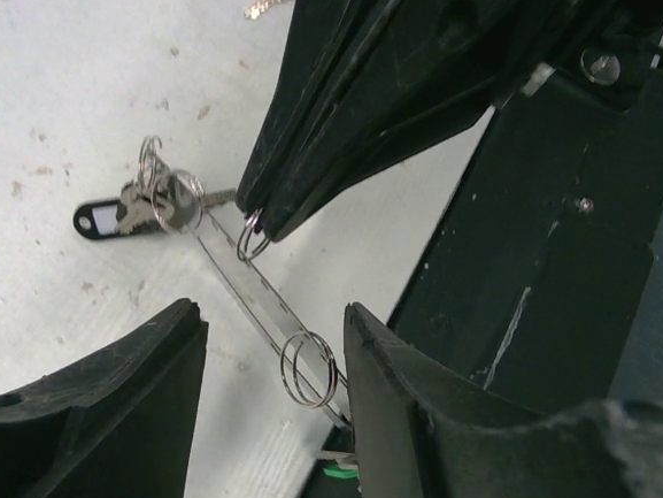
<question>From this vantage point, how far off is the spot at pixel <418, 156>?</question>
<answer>Approx. 32.1 centimeters</answer>
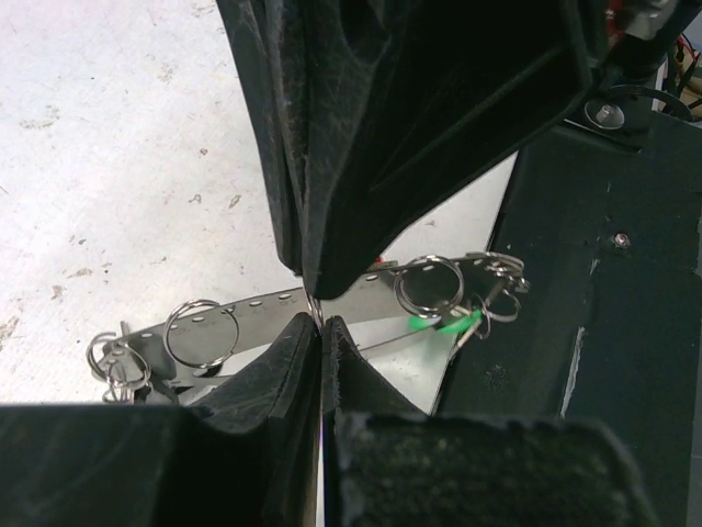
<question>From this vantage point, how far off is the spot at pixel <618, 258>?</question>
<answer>Approx. 30.9 centimeters</answer>
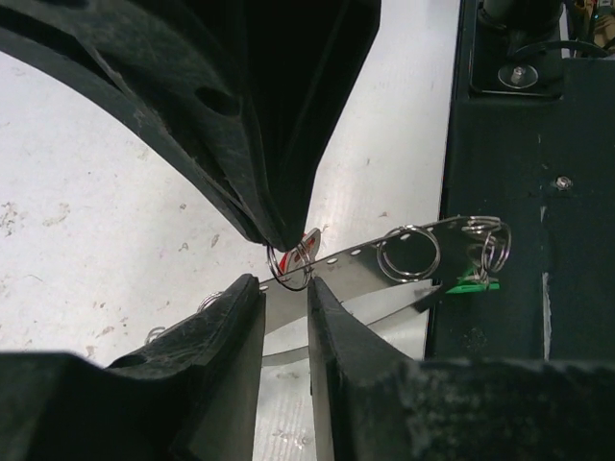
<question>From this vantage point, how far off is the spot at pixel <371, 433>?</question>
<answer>Approx. 4.0 centimeters</answer>
